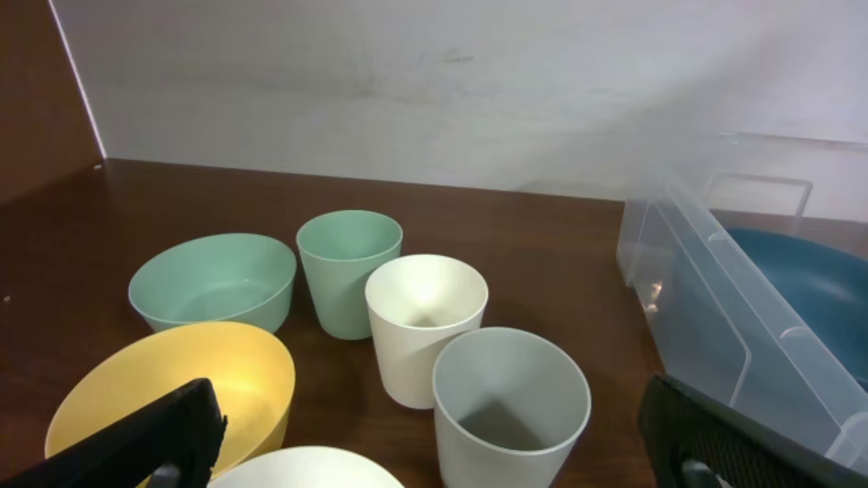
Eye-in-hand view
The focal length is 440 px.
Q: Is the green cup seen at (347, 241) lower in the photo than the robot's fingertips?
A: no
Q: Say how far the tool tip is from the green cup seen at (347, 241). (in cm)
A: 28.9
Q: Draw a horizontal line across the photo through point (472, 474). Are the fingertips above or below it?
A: above
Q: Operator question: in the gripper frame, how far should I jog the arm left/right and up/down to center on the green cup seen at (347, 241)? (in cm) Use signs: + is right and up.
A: -7.4, -8.9
